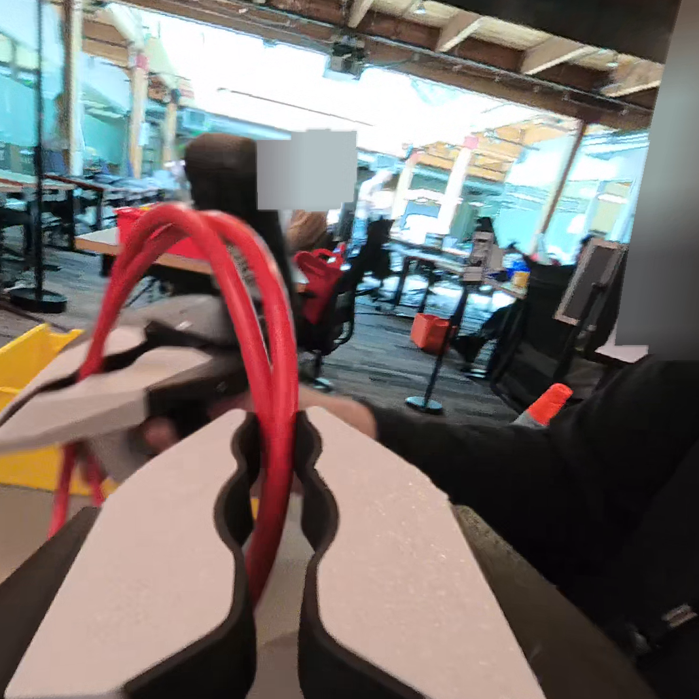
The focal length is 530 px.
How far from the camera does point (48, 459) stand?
435 mm

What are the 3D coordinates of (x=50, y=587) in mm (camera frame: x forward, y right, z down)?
(67, -44, 35)

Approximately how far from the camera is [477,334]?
193.07 inches

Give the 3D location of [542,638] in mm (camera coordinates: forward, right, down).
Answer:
(68, 26, 39)

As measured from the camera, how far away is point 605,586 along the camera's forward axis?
374 mm

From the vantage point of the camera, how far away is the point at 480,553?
0.271 ft

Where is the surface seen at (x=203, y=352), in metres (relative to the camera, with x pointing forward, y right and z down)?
(0.248, -0.070, 0.004)

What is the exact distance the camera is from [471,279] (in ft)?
10.788

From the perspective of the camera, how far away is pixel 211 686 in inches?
2.34

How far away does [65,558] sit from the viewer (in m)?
0.072

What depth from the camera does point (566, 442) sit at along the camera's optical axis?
1.422ft

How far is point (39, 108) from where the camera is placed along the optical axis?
402.1cm
